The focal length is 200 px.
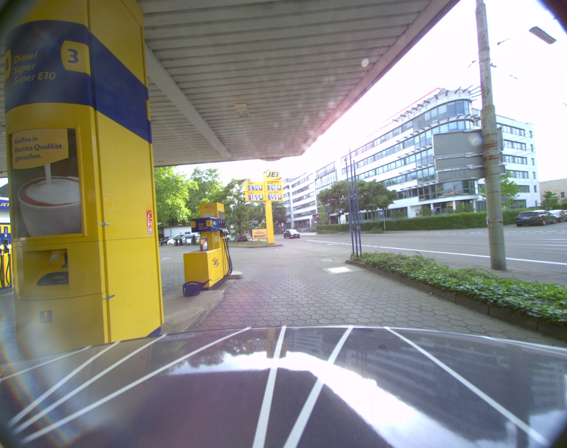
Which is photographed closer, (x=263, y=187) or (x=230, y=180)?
(x=263, y=187)

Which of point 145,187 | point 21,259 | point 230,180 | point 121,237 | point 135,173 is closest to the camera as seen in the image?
point 21,259

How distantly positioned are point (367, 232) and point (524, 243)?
784 inches

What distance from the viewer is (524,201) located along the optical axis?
43.2 m

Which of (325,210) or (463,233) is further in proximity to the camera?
(325,210)

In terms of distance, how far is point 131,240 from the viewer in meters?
2.38

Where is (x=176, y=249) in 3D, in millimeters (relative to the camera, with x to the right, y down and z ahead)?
(-12481, 2661, 23044)

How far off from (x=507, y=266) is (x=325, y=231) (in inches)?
1337

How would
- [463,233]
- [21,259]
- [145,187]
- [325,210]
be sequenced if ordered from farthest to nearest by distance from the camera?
[325,210] > [463,233] > [145,187] > [21,259]

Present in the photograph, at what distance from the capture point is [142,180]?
8.70ft

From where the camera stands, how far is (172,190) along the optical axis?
124 feet

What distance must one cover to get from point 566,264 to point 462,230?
19.6 m

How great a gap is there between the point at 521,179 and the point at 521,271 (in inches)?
2263

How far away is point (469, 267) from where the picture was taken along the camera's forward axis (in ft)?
23.8

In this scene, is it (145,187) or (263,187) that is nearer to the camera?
(145,187)

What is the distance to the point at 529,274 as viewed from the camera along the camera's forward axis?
5.96m

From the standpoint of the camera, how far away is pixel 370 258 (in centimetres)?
753

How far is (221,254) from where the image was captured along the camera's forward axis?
18.9ft

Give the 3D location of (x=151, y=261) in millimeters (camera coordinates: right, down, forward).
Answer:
(-1787, 476, 2673)

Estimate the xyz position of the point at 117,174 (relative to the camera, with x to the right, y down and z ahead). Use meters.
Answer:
(-1.89, -0.59, 2.25)

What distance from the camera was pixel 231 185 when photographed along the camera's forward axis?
25817 mm

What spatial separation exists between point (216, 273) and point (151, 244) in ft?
8.74

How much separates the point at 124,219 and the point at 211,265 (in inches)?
114
